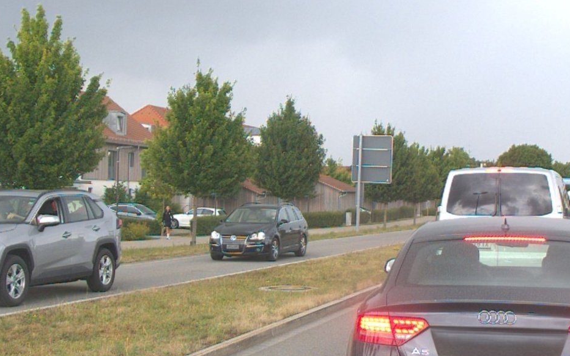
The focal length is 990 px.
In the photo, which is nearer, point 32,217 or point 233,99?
point 32,217

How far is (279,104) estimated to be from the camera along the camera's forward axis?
5241 centimetres

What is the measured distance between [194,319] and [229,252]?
13410mm

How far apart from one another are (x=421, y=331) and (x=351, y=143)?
56.6 metres

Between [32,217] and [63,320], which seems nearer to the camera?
[63,320]

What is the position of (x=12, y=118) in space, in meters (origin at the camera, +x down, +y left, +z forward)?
(-1.58, 7.57, 27.37)

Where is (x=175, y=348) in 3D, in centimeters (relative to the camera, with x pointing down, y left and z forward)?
(159, 106, 958)

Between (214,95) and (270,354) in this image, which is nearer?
(270,354)

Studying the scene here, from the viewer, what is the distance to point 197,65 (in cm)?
4049

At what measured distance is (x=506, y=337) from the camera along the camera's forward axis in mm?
5044

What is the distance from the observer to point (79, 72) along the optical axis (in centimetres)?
2807

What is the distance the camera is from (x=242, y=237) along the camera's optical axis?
25446mm

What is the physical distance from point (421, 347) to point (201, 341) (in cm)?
522

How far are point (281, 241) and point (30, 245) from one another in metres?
12.4

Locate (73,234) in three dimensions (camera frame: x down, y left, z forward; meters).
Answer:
(0.86, 3.33, 15.51)

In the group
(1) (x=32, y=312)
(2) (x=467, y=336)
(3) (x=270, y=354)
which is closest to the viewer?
(2) (x=467, y=336)

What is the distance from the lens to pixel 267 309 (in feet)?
41.9

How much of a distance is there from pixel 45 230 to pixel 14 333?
4.32 meters

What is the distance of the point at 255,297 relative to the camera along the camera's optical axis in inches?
586

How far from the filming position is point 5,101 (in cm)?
2808

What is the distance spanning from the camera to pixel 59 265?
1507 cm

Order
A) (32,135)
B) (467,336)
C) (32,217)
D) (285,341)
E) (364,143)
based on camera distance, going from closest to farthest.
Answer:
(467,336)
(285,341)
(32,217)
(32,135)
(364,143)

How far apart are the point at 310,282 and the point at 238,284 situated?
141 centimetres
